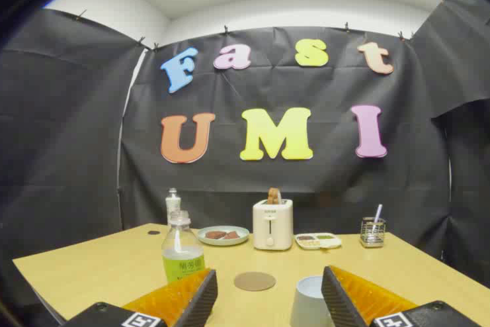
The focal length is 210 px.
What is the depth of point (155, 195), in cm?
100.1
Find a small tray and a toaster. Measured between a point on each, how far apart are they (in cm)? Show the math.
Small tray: pixel (317, 241), depth ≈ 72.1 cm
Toaster: pixel (273, 224), depth ≈ 66.2 cm
Difference in the image plane ≈ 18.0 cm
Depth difference = 72.1 − 66.2 = 5.9 cm
Distance = √(difference in the image plane² + depth difference²) = √(18.0² + 5.9²) = 18.9 cm
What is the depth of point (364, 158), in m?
0.928
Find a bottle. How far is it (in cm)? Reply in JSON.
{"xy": [182, 247], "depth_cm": 25.8}
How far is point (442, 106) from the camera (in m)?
0.775
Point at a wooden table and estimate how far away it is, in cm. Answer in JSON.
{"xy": [109, 266], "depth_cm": 39.9}
